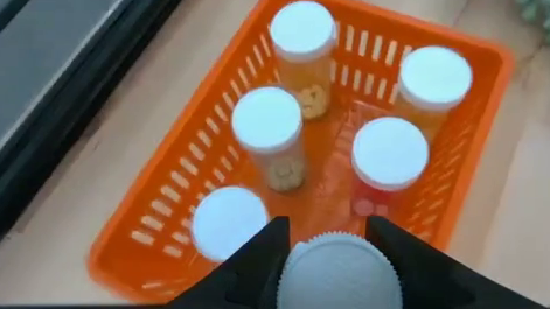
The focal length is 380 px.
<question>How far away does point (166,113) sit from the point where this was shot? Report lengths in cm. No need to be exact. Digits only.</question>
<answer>22</answer>
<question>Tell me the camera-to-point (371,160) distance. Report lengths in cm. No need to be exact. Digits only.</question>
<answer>13</answer>
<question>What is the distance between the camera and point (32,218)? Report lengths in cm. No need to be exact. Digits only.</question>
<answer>21</answer>
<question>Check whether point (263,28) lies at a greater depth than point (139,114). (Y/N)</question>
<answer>N.</answer>
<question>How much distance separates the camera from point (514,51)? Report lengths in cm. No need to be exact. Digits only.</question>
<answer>21</answer>
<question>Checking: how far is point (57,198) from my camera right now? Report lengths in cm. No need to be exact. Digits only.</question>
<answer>21</answer>
